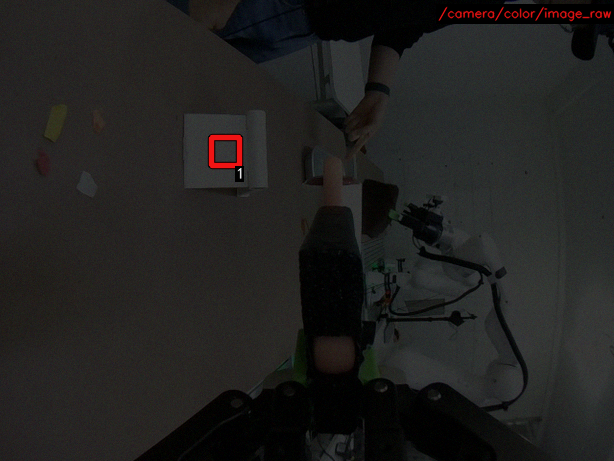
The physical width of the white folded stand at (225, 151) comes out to 112 millimeters.
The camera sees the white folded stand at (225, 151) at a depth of 452 millimeters.
